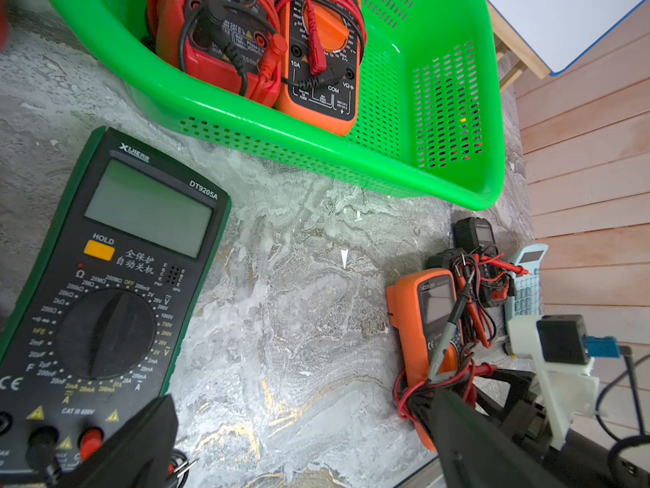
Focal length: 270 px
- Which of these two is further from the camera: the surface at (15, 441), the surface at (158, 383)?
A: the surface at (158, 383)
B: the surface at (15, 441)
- A
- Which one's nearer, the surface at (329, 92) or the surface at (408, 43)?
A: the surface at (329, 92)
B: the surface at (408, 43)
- A
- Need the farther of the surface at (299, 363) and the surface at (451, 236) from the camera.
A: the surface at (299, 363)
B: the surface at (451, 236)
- B
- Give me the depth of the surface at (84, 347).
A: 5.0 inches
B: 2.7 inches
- A
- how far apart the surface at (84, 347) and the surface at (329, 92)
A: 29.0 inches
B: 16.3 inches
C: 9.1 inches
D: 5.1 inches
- C
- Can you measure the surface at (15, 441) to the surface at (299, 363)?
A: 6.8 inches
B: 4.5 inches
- A
